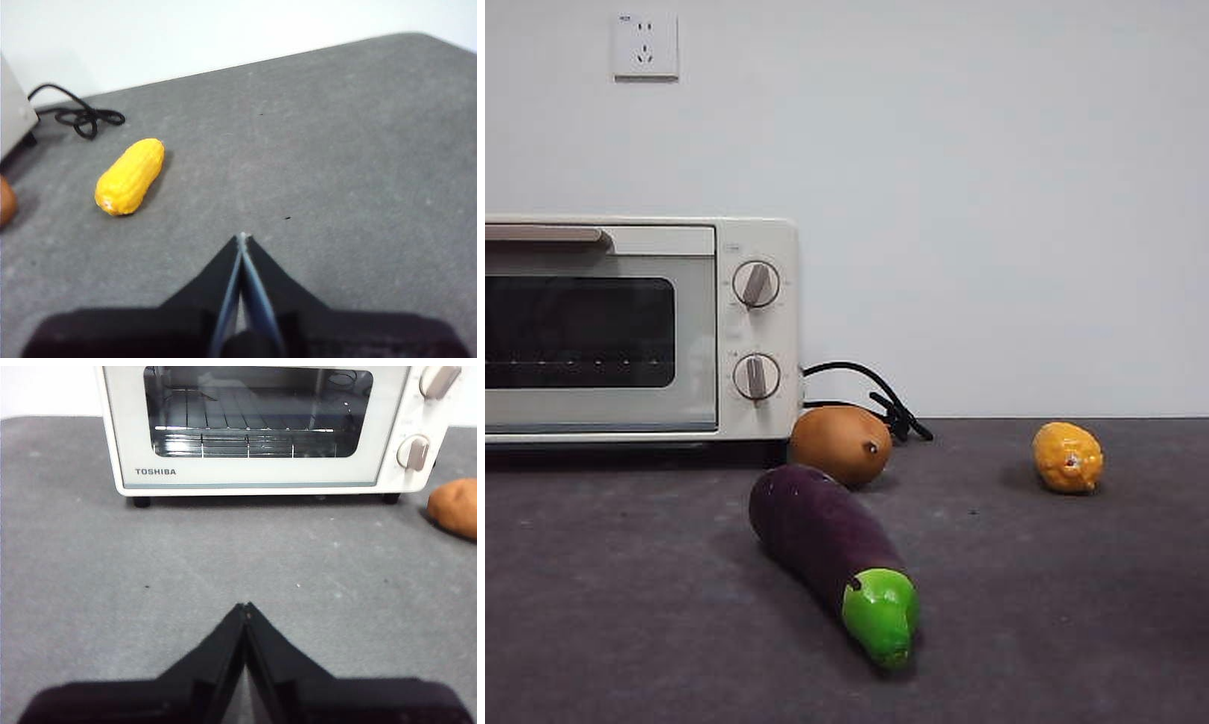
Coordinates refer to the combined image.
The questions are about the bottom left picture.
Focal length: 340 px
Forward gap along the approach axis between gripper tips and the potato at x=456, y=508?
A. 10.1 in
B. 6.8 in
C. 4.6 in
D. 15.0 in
A.
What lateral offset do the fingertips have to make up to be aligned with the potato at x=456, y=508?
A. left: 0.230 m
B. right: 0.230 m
B.
